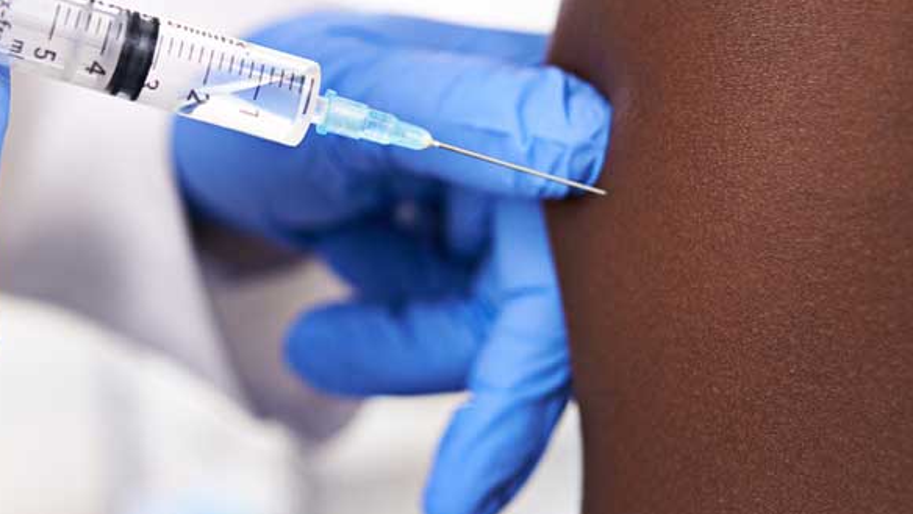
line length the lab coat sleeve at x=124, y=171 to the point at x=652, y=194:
16.6 cm
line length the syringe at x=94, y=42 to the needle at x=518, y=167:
7.5 cm
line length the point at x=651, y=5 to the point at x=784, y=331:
5.5 cm
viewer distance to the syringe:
27.2 cm
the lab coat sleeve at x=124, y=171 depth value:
39.5 cm
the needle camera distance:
27.6 cm
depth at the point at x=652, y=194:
26.0 cm
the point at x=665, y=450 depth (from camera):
25.2 cm
